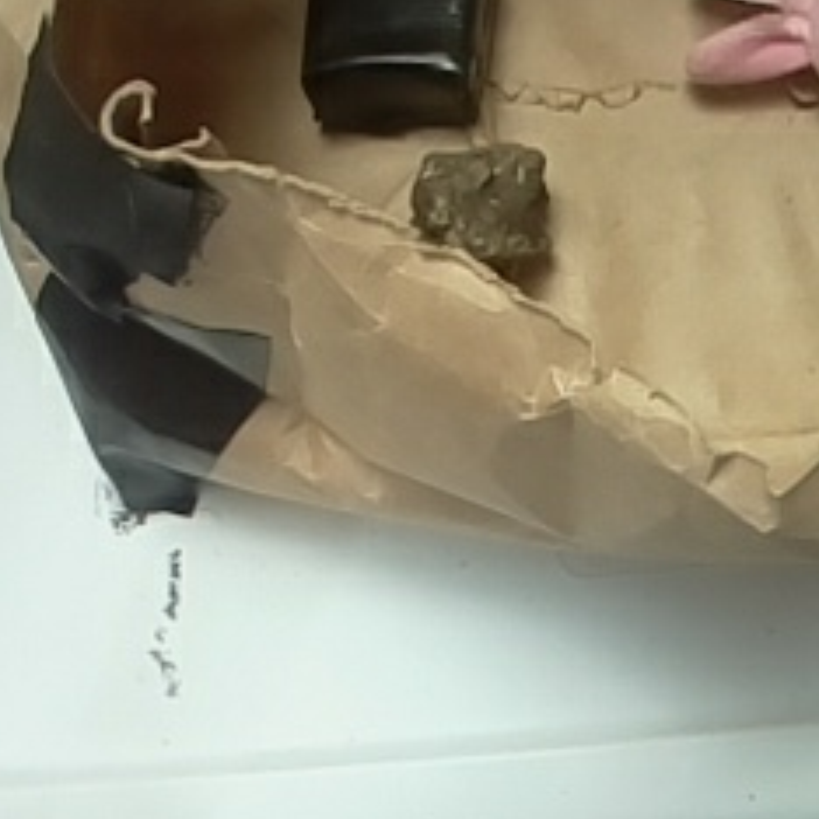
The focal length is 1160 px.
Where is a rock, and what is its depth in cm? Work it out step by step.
Pixel: (481, 201)
Edges: (414, 214), (546, 205)
Size in the image = √((546 − 414)² + (214 − 205)²) = 132 px
Physical size ≈ 3.1 cm
Distance from the camera = focal length × physical size ÷ size in the image = 1160 × 3.1 ÷ 132 = 27.2 cm
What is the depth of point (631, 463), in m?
0.165
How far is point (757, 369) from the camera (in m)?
0.288
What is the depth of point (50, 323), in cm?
22.9
